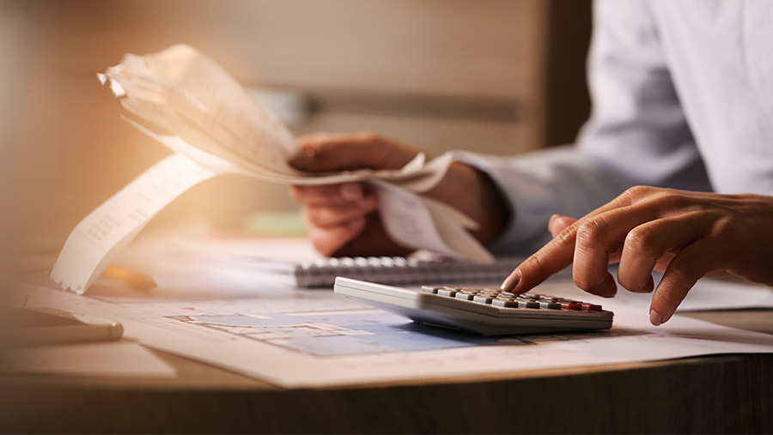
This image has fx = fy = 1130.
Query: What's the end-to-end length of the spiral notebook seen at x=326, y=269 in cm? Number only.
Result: 23.0
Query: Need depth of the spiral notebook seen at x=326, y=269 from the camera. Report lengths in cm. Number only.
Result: 72.8
